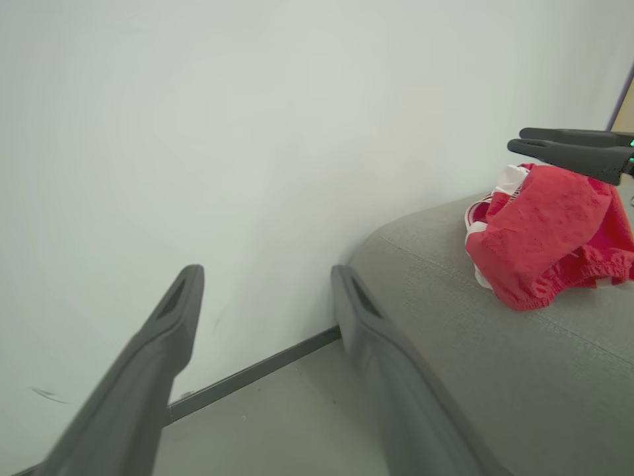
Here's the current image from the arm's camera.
In terms of distance from the camera, does pixel (28, 279) exceed pixel (263, 137)? Return a boolean.
False
Range to pixel (609, 362)?
38 centimetres.
Pixel (527, 240) is how far from the camera?
39 centimetres.
Of pixel (425, 70) and pixel (499, 281), which one is farther from the camera?
Pixel (425, 70).
Range to pixel (42, 104)?
27 centimetres.
Taking depth into account, what's the distance between pixel (499, 281) and pixel (609, 362)?
14 centimetres.
